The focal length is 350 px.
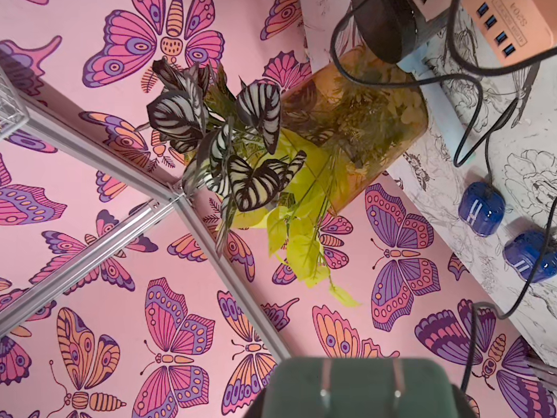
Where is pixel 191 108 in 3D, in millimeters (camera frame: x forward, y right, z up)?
(370, -79, 91)

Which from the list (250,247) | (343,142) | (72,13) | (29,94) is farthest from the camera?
(250,247)

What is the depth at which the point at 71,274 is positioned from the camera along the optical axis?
0.875 m

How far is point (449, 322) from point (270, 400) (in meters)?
0.752

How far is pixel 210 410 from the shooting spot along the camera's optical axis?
0.782m

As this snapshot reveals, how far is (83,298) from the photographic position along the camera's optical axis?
88.6 cm

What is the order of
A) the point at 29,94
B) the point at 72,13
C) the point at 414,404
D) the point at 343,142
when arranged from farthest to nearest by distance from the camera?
the point at 29,94
the point at 72,13
the point at 343,142
the point at 414,404

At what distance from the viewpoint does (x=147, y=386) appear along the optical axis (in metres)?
0.818

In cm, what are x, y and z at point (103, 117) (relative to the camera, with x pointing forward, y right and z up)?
(62.0, -25.9, 13.2)

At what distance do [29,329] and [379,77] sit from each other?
886 millimetres

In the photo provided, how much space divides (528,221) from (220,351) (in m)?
0.655

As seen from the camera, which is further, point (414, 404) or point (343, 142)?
point (343, 142)

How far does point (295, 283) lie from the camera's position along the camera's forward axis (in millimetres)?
794

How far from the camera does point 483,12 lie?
21.8 cm

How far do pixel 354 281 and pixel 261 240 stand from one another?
22.7cm

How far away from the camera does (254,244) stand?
2.729 feet

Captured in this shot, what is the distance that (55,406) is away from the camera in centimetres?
84.9

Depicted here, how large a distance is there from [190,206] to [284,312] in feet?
1.006

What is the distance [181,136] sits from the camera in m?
0.368

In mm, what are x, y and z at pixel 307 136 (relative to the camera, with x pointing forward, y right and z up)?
(411, 36, 78)

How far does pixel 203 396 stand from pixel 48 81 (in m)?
0.593

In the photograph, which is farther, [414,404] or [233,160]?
[233,160]

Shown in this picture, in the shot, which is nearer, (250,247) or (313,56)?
(313,56)
